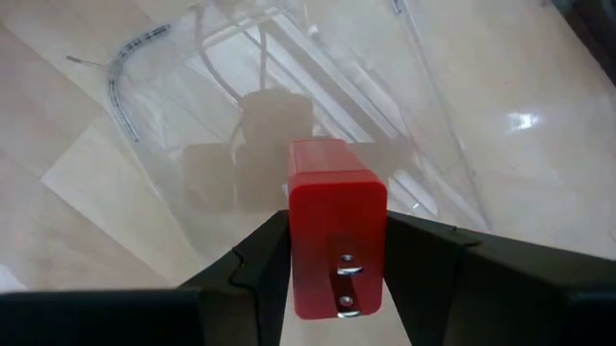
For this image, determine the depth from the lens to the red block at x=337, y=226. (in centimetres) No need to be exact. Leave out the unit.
9
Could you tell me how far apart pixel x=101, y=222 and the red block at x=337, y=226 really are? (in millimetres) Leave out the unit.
128
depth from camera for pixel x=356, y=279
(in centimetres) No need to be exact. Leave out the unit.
10
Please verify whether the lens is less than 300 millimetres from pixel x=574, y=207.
Yes
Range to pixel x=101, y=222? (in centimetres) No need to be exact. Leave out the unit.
15
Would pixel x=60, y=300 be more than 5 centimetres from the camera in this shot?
No
